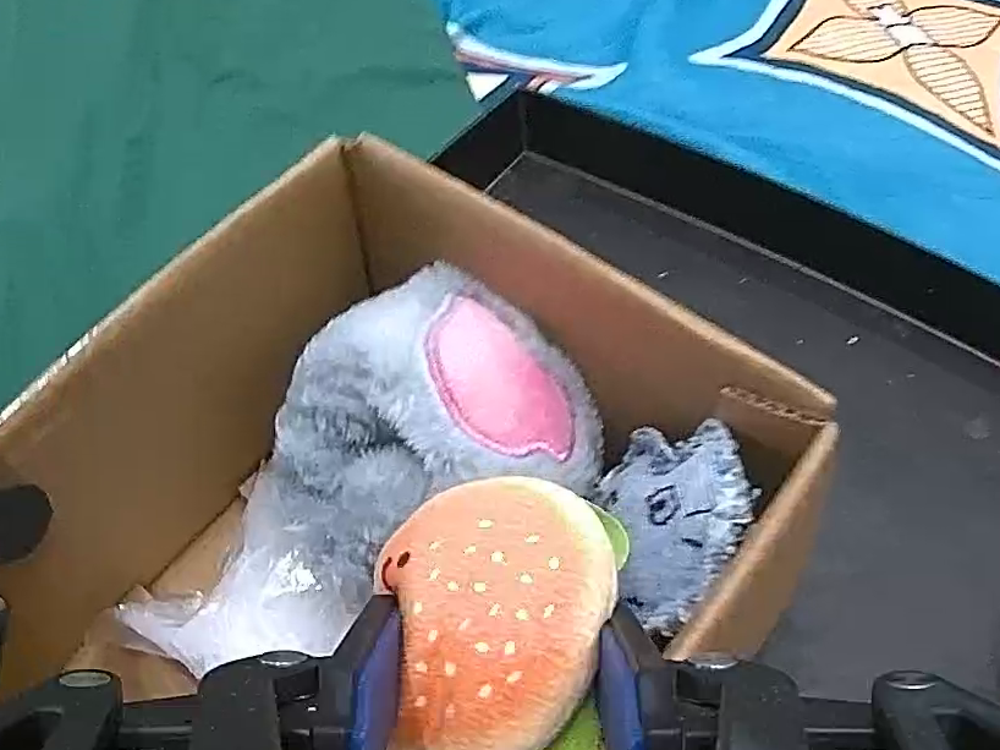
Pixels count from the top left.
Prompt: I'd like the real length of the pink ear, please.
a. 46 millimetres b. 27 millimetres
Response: a

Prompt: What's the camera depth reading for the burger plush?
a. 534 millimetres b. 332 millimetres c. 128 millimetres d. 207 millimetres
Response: c

